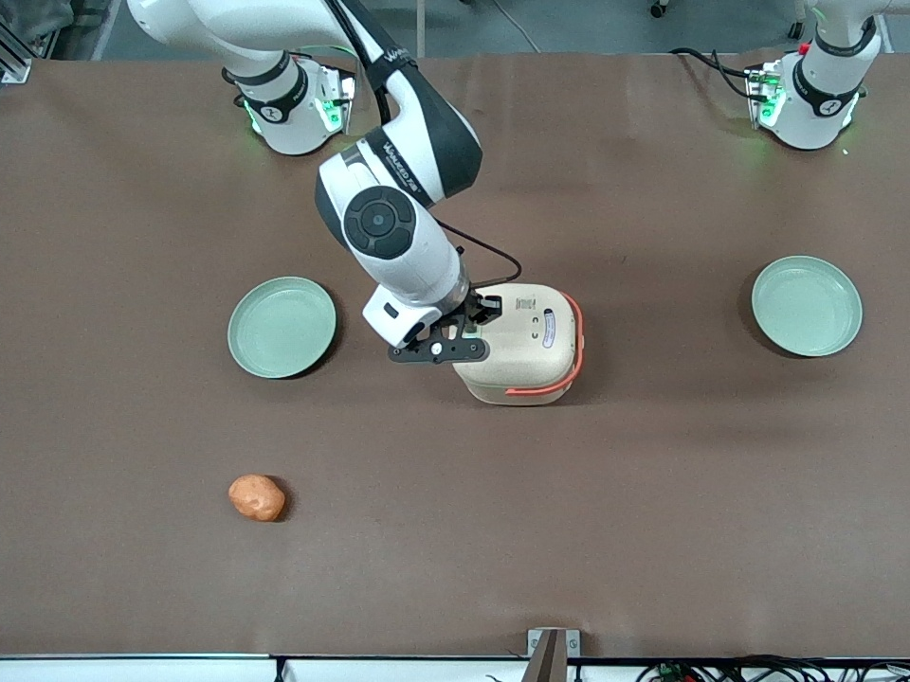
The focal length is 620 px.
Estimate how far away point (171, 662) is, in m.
0.968
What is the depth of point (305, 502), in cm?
104.7
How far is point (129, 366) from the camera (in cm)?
114.0
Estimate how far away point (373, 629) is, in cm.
97.5
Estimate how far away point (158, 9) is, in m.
0.924
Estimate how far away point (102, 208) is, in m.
1.257
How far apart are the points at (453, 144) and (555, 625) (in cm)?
72.9
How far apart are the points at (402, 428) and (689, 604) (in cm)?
55.4
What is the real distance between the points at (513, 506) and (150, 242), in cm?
88.4
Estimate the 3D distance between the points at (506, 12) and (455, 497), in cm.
213.2
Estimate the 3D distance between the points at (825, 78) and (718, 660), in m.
1.004
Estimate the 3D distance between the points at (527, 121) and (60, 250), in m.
0.959
